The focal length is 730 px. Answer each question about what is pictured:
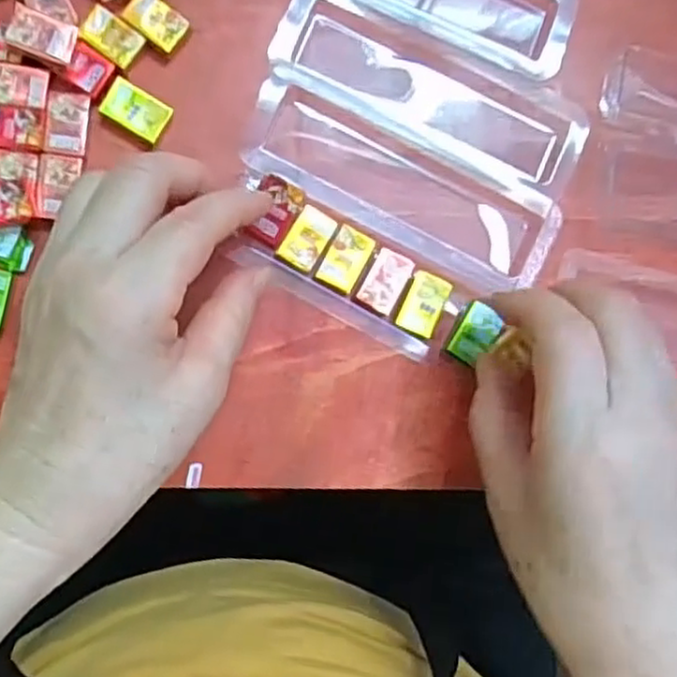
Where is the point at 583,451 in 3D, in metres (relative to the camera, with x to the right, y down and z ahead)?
(0.078, 0.036, 0.232)

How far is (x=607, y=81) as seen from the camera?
0.330 meters

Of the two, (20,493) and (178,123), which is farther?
(178,123)

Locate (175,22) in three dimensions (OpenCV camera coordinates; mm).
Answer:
(-67, -129, 298)

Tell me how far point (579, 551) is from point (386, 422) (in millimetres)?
102

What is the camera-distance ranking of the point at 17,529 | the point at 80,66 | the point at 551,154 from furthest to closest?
the point at 551,154 → the point at 80,66 → the point at 17,529

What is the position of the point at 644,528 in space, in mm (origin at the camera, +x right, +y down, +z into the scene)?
(98, 61, 235)

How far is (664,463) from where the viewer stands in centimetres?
24.0

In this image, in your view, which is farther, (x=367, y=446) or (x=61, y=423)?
(x=367, y=446)

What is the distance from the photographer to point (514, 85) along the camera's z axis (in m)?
0.329

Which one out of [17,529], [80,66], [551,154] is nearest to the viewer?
[17,529]

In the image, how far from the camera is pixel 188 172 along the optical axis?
0.892 ft

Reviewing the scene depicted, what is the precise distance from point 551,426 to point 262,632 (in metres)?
0.173

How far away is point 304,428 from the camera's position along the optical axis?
307 mm

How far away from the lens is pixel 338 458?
309mm

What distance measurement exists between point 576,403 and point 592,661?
3.41 inches

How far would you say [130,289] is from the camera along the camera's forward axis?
228 millimetres

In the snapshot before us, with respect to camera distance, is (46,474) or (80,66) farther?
(80,66)

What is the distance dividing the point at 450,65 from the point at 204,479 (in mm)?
210

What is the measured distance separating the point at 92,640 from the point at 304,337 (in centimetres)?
16.6

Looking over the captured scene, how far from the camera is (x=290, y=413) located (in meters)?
0.306

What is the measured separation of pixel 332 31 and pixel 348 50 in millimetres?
10

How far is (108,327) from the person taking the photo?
0.733 ft
